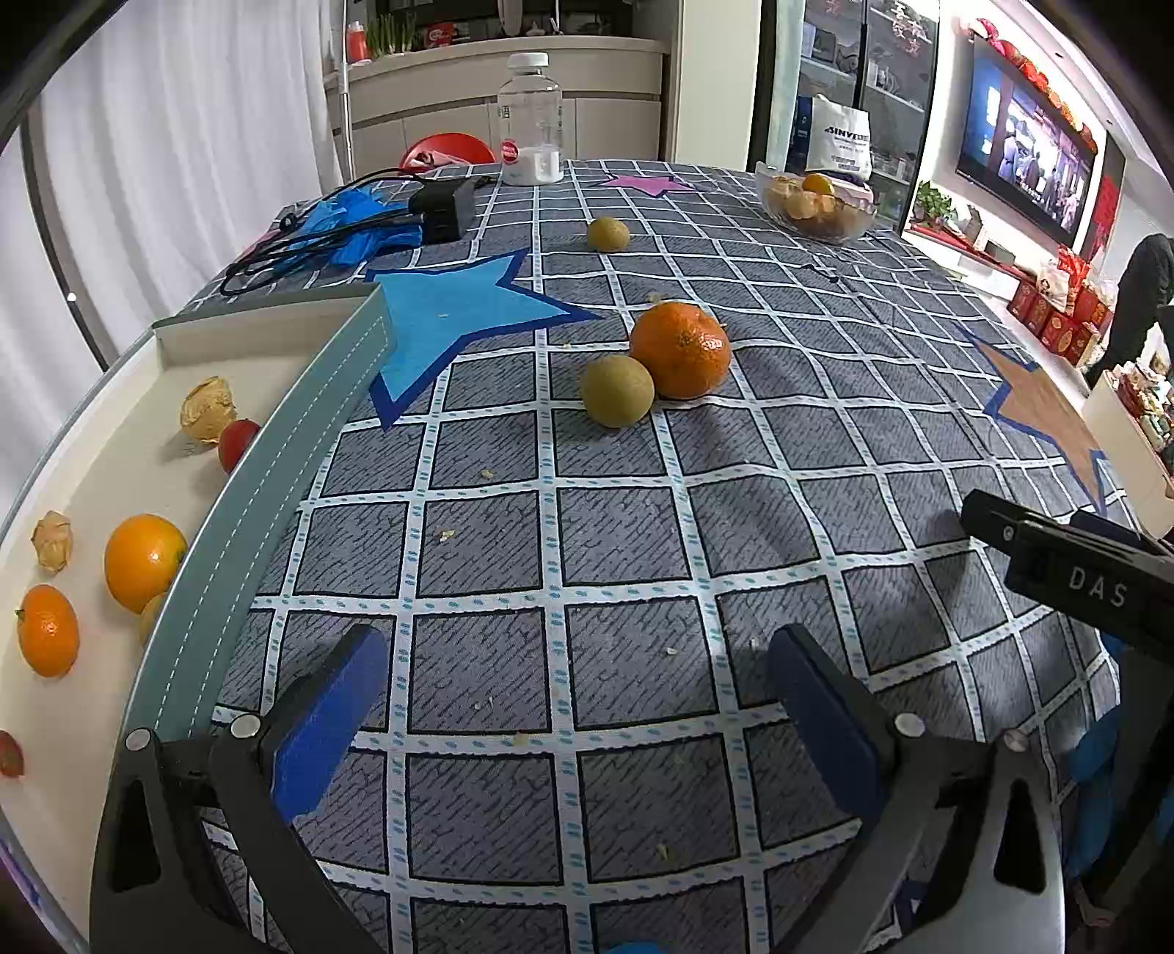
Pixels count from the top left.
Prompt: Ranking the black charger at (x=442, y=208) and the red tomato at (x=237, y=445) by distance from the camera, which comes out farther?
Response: The black charger.

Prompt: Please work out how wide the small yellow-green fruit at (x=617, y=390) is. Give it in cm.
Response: 2.5 cm.

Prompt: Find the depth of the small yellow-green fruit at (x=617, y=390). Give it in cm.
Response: 14.7 cm.

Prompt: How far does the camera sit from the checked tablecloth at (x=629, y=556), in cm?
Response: 12.8 cm.

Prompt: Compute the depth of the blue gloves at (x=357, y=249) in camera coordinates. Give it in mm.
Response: 261 mm.

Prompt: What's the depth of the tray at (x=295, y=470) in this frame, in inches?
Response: 5.3 in.

